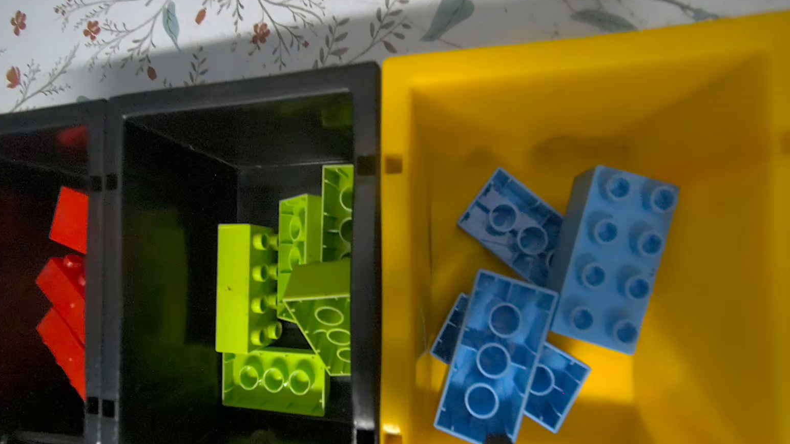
> For grasp planning: is the width of the green brick at (x=272, y=379) more than 20 mm? Return a boolean.
true
> Compared with the black container at (x=210, y=151), is the blue brick at (x=507, y=219) on the right or the left in the picture?
right
> For horizontal centring in the photo, must the green brick at (x=272, y=379) travel left or right?
right
> In the image, going from the blue brick at (x=507, y=219) to the green brick at (x=272, y=379), is the direction up or down?
down
> Tell me whether the black container at (x=210, y=151) needs to go down or up in the image to reach the green brick at (x=272, y=379).
down
